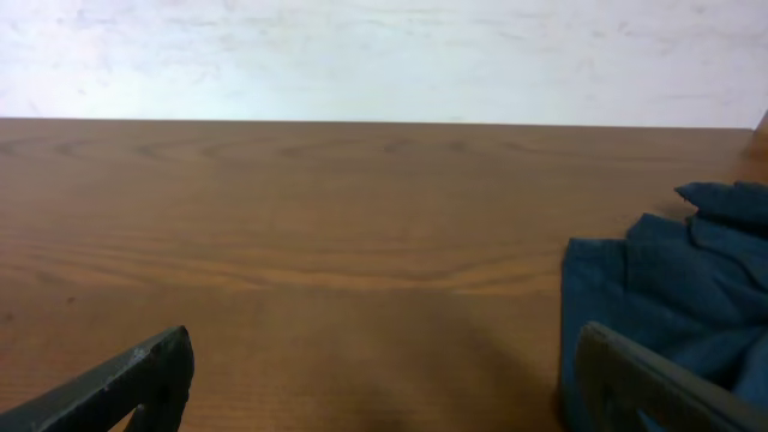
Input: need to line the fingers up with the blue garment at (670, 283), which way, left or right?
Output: right
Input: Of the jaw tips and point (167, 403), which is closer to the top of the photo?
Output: the jaw tips
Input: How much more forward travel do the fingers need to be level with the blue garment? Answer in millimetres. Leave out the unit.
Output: 169
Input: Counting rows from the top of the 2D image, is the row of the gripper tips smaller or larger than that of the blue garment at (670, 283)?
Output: larger
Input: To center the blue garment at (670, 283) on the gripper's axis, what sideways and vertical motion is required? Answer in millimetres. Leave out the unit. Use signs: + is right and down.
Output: [214, 94]
